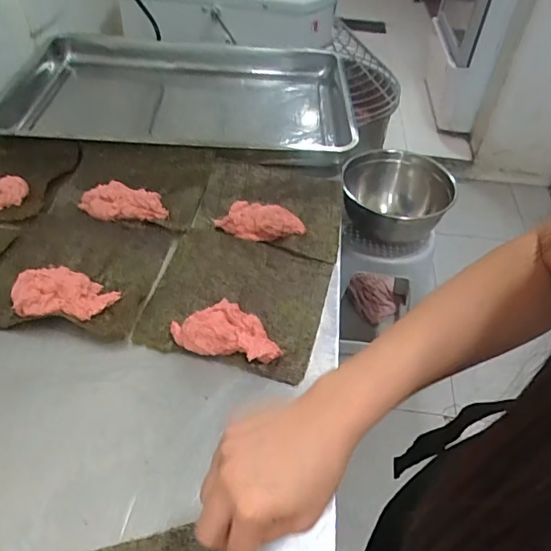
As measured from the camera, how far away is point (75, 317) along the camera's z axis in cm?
54.0

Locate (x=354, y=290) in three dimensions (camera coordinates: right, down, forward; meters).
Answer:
(0.270, 0.051, 1.674)

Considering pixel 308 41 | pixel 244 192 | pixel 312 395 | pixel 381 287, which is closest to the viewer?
pixel 312 395

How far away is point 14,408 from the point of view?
1.548 ft

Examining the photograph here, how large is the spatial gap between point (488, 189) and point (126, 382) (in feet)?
5.874

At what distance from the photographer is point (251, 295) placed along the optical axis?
1.925 feet

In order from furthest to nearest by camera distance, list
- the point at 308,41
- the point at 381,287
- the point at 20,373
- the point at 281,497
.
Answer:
the point at 381,287 > the point at 308,41 > the point at 20,373 > the point at 281,497

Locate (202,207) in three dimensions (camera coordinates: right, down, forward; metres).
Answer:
(-0.104, -0.097, 0.698)

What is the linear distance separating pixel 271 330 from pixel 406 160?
2.726 feet

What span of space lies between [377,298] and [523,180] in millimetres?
910

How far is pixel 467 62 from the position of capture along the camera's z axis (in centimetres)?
190.4

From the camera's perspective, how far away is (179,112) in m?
1.060

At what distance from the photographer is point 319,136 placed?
2.851ft

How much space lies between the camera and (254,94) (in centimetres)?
100.4

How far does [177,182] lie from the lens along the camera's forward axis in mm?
772

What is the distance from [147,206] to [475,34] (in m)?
1.659

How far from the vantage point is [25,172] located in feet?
2.367

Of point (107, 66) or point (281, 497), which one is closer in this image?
point (281, 497)

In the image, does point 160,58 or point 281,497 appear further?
point 160,58

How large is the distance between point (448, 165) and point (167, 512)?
1.918 meters

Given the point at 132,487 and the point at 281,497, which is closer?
the point at 281,497

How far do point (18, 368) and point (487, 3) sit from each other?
1881 mm

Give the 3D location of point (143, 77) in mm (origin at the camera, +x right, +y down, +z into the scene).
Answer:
(-275, -411, 1019)
